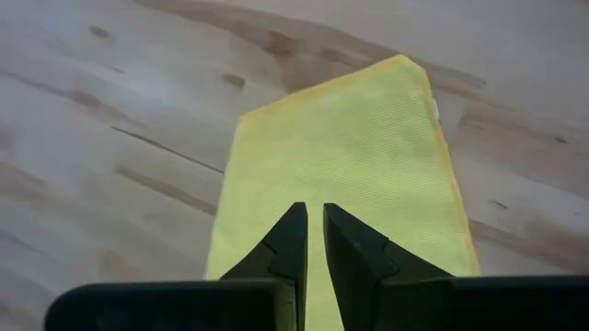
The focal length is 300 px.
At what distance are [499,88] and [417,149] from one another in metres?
0.070

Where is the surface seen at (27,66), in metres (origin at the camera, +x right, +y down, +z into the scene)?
(-0.276, -0.101, 0.309)

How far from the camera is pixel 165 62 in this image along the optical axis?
272 millimetres

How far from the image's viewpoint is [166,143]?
0.286m

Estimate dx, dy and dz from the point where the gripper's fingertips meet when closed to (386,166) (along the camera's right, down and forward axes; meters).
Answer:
(0.065, -0.016, 0.130)

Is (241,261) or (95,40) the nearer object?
(241,261)

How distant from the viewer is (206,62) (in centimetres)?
26.3

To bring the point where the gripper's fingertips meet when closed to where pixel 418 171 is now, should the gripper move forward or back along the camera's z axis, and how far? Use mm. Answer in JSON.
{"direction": "forward", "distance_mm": 125}

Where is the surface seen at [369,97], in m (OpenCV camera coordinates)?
(0.060, -0.052, 0.234)

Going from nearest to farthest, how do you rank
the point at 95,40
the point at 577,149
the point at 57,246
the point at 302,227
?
1. the point at 302,227
2. the point at 577,149
3. the point at 95,40
4. the point at 57,246

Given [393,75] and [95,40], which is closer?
[393,75]

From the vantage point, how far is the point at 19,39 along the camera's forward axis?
30.5cm

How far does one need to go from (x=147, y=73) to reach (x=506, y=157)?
1.018 ft

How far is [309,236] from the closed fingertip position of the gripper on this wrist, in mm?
161

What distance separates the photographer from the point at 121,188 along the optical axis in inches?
12.09

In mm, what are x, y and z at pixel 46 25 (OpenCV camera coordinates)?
(-244, -137, 294)

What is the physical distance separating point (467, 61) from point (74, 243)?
0.426 metres

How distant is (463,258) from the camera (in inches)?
9.32

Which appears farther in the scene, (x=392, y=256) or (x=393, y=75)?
(x=393, y=75)

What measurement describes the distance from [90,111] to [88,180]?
0.073 metres

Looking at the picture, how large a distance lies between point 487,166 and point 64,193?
411 millimetres

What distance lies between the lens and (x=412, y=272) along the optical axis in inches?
2.38

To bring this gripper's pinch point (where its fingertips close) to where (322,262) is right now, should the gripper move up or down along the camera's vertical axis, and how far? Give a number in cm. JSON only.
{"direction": "down", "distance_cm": 6.9}

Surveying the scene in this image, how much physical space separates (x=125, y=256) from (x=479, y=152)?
0.352m

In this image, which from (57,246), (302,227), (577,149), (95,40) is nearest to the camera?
(302,227)

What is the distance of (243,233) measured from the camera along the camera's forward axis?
278mm

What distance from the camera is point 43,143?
12.64 inches
